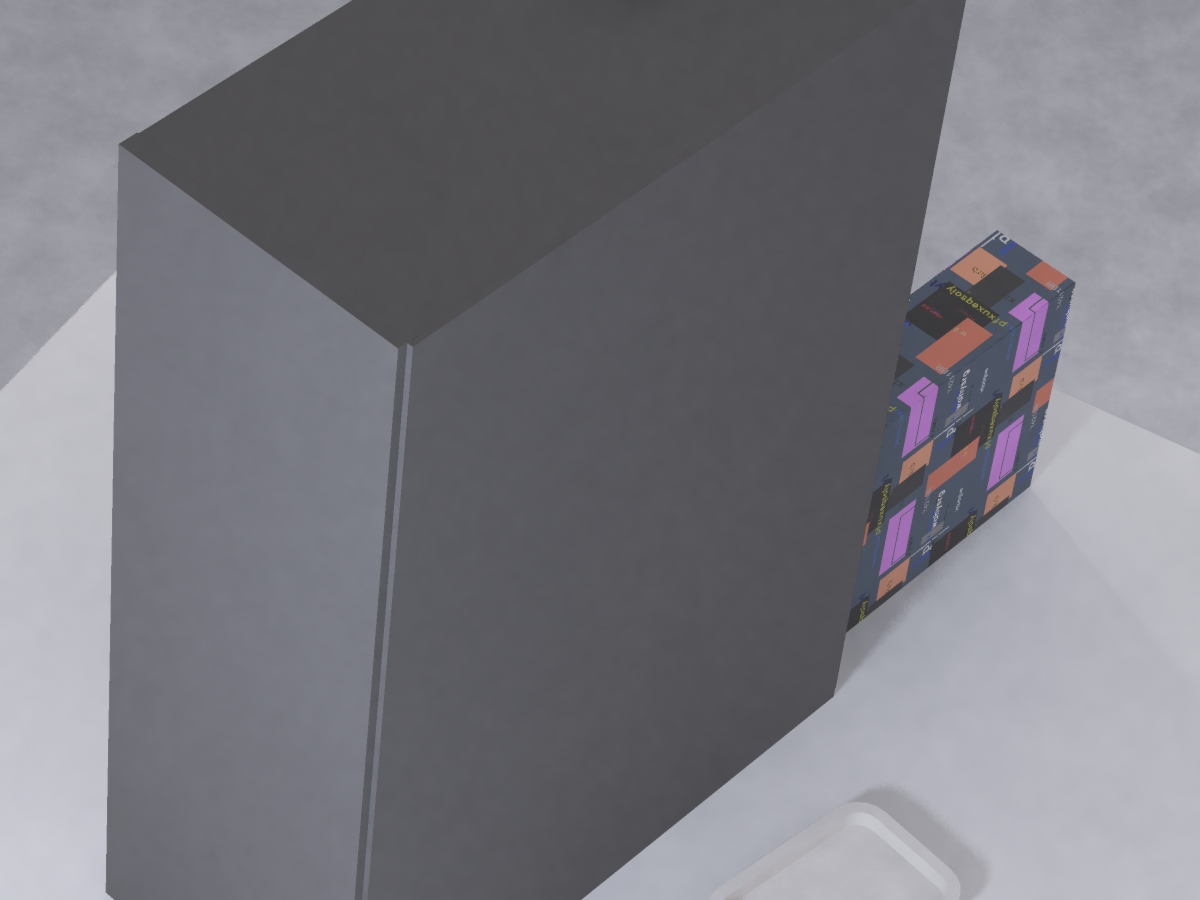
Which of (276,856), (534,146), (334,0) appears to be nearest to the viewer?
(534,146)

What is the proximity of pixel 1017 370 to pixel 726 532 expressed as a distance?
1.067 ft

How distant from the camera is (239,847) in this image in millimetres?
2429

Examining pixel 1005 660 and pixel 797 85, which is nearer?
pixel 797 85

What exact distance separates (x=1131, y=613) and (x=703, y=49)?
0.661m

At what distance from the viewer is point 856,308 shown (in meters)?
2.431

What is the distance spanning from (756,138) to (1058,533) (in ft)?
2.124

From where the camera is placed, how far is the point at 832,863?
8.593ft

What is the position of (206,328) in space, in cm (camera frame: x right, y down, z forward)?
(-18.5, -5.7, 219.0)

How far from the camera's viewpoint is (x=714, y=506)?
2433 millimetres

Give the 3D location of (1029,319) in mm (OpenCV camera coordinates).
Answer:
(248, -75, 2692)

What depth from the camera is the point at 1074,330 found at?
3.869 meters

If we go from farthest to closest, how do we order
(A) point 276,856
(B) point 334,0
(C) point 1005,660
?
(B) point 334,0, (C) point 1005,660, (A) point 276,856

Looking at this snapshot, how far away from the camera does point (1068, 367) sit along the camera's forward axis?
12.591 feet

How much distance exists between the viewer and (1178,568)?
2804 mm

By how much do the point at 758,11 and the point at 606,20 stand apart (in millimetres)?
76

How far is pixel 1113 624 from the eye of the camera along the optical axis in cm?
276.8

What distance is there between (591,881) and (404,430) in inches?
20.81

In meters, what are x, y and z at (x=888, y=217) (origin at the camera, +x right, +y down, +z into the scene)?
(0.148, -0.120, 2.399)

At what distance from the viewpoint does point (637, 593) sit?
2419 millimetres

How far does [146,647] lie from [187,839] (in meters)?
0.130

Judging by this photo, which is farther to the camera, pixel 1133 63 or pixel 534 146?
pixel 1133 63

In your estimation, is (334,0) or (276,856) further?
(334,0)
